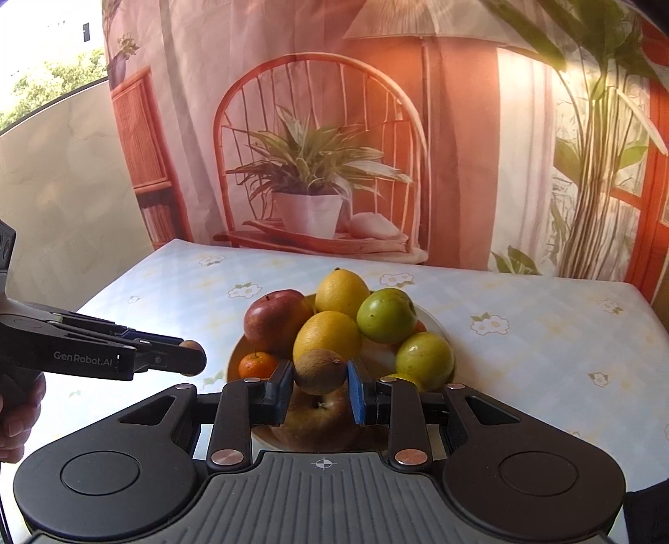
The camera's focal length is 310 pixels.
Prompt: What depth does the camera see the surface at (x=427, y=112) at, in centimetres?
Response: Depth: 38.0 cm.

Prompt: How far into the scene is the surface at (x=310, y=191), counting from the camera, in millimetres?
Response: Estimated at 528 mm.

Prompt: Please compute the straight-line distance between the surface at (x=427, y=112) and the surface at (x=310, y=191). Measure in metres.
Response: The distance is about 0.241 m.

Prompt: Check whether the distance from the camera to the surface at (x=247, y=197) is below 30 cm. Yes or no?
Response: no

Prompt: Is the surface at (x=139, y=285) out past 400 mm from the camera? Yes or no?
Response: yes

